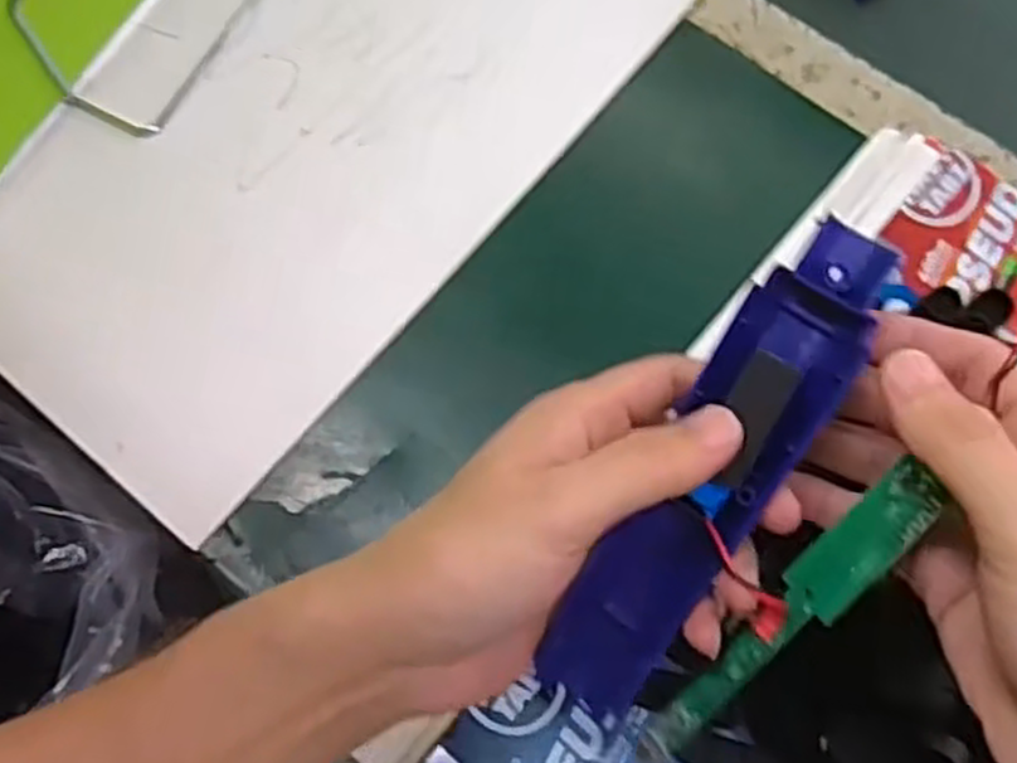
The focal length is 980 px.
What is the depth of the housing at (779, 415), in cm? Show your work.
Opposite edges: (862, 234), (572, 701)
Real size ≈ 17.1 cm
Apparent size = √((862 - 572)² + (701 - 234)²) = 550 px
Depth = focal length · real size / apparent size = 980 · 17.1 / 550 = 30.5 cm
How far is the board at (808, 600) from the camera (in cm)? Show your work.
Opposite edges: (650, 746), (935, 475)
Real size ≈ 12.2 cm
Apparent size = √((935 - 650)² + (746 - 475)²) = 393 px
Depth = focal length · real size / apparent size = 980 · 12.2 / 393 = 30.4 cm
